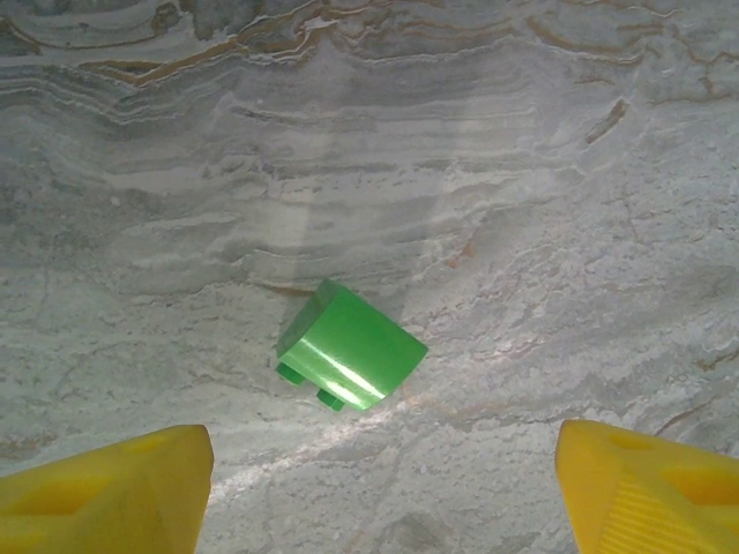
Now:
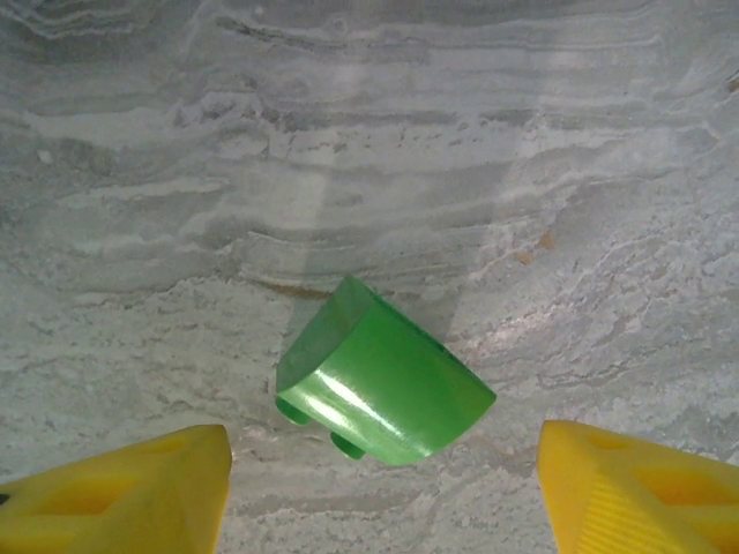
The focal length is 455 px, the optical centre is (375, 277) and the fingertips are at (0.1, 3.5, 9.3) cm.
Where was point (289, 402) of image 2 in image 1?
[286, 365]
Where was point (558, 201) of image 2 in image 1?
[474, 222]
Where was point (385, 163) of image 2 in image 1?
[348, 199]
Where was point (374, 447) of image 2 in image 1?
[347, 394]
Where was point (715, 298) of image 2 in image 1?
[598, 289]
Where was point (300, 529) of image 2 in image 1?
[296, 476]
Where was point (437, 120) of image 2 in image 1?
[383, 169]
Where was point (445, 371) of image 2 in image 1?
[393, 334]
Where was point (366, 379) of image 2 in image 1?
[337, 342]
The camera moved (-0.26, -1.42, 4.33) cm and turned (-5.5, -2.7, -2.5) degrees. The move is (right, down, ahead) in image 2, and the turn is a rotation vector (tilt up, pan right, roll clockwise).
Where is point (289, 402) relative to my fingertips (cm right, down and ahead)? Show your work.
In image 1: (286, 365)
Lens distortion: small
With the camera's turn undone = (286, 365) rotated by (5.5, 2.7, 2.5) degrees = (306, 316)
Disparity in y = 316 - 402 = -86 px
Pixels from centre = 316 - 277 = 39 px
Depth = (focal length * move down - pixels from centre * move ahead) / disparity = (455 * (-1.42) - 39 * 4.33) / (-86) = (-646.1 - 168.87) / (-86) = -814.97 / (-86) = 9.5 cm
Right of the camera = (x - centre x) * depth / focal length = (289 - 375) * 9.5 / 455 = -1.8 cm
Down from the camera = (y - centre y) * depth / focal length = (402 - 277) * 9.5 / 455 = 2.6 cm
From the fingertips = (right, down, depth) - fingertips = (-1.8, 2.6, 9.5) - (0.1, 3.5, 9.3) = (-1.9, -0.9, 0.2) cm
Between the fingers? maybe
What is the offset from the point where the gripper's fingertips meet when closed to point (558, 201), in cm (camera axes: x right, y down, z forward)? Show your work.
In image 1: (474, 222)
Lens distortion: small
With the camera's turn undone = (474, 222) rotated by (5.5, 2.7, 2.5) degrees = (502, 181)
Disparity in x = 502 - 558 = -56 px
Pixels from centre = 502 - 375 = 127 px
Depth = (focal length * move right - pixels from centre * move ahead) / disparity = (455 * (-0.26) - 127 * 4.33) / (-56) = (-118.3 - 549.91) / (-56) = -668.21 / (-56) = 11.9 cm
Right of the camera = (x - centre x) * depth / focal length = (558 - 375) * 11.9 / 455 = 4.8 cm
Down from the camera = (y - centre y) * depth / focal length = (201 - 277) * 11.9 / 455 = -2.0 cm
From the fingertips = (right, down, depth) - fingertips = (4.8, -2.0, 11.9) - (0.1, 3.5, 9.3) = (4.7, -5.5, 2.6) cm
Between the fingers? no
